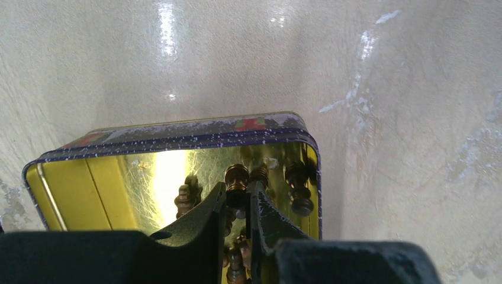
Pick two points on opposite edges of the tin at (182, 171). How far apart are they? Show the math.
Real size ≈ 16.6 cm
Edge pixels: (24, 167), (320, 176)
Size in pixels = sqrt((320 - 24)^2 + (176 - 167)^2) = 296 px
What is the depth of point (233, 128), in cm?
15.0
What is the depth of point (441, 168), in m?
0.190
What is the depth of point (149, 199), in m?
0.207
